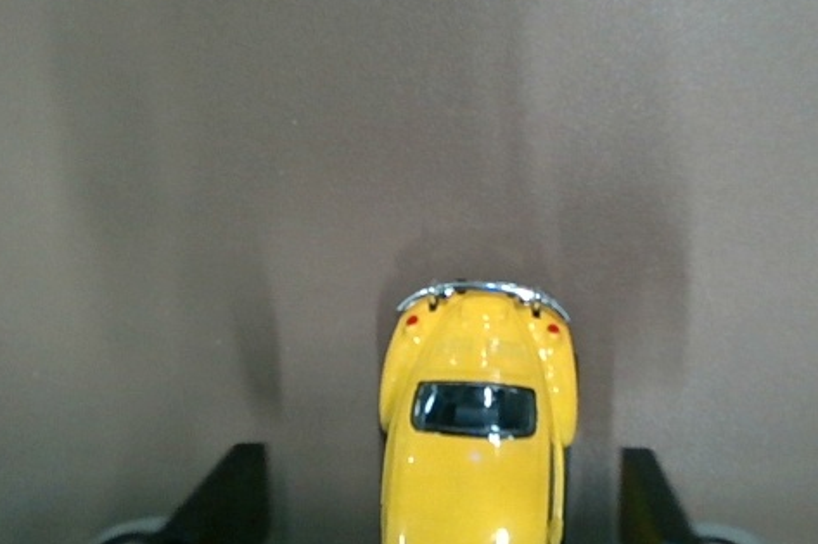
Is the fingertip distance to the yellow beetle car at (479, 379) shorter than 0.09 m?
yes
